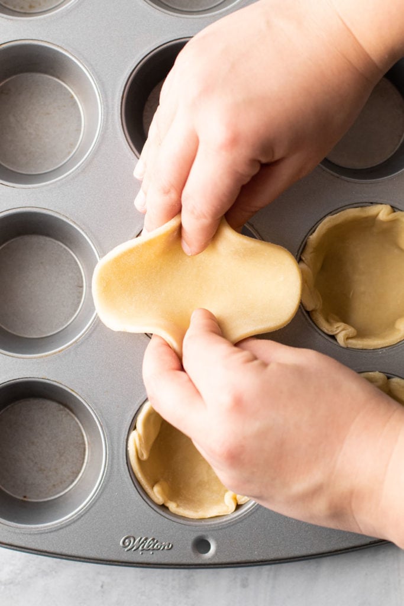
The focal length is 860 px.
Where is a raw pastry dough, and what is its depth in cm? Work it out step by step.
Location: (196, 282)
Edge pixels: (93, 286), (300, 284)
Span in the image = √((300 - 93)² + (286 - 284)²) = 207 px
Actual span ≈ 9.6 cm
Depth = focal length × actual span / span in the image = 860 × 9.6 / 207 = 39.9 cm
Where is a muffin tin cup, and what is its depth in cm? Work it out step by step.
Location: (183, 519)
Edge pixels: (126, 463), (225, 526)
Span in the image = √((225 - 126)² + (526 - 463)²) = 117 px
Actual span ≈ 5.7 cm
Depth = focal length × actual span / span in the image = 860 × 5.7 / 117 = 41.9 cm
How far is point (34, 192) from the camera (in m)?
0.424
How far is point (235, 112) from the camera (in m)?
0.349
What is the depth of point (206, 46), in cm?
36.2
